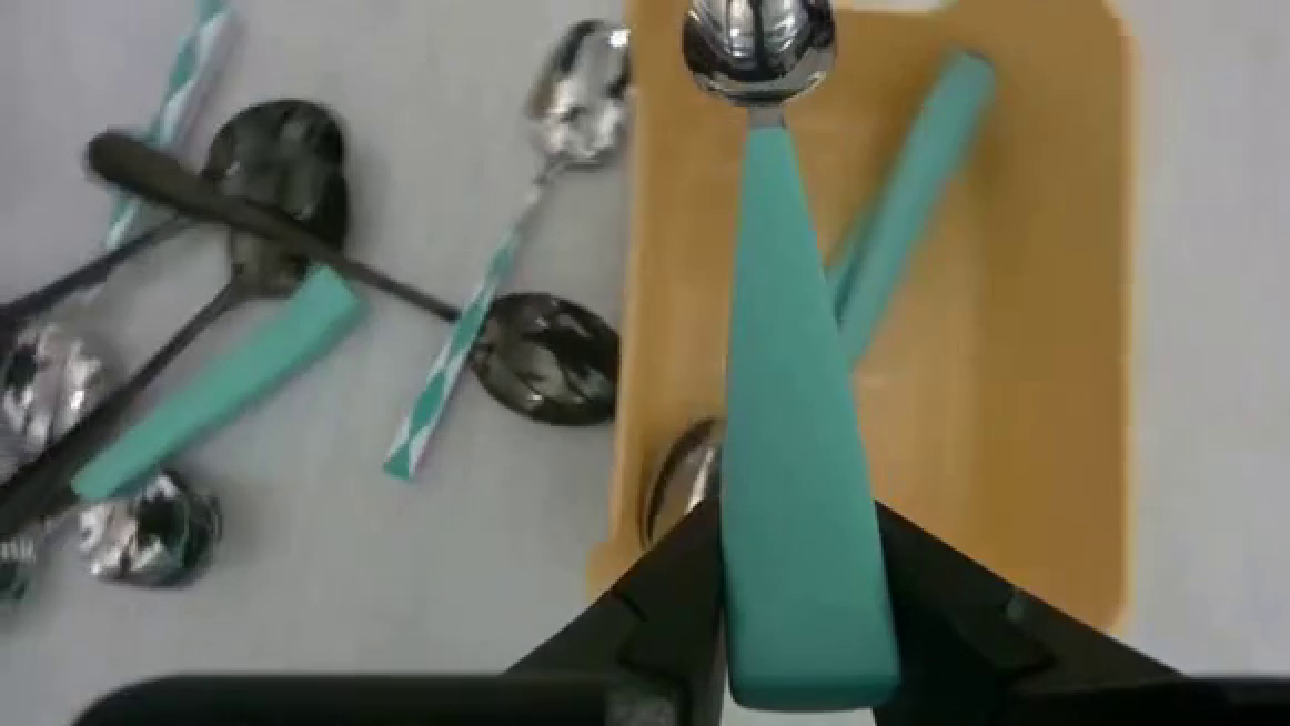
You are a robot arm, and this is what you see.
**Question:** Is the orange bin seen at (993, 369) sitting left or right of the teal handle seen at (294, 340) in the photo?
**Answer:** right

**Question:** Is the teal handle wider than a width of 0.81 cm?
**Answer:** Yes.

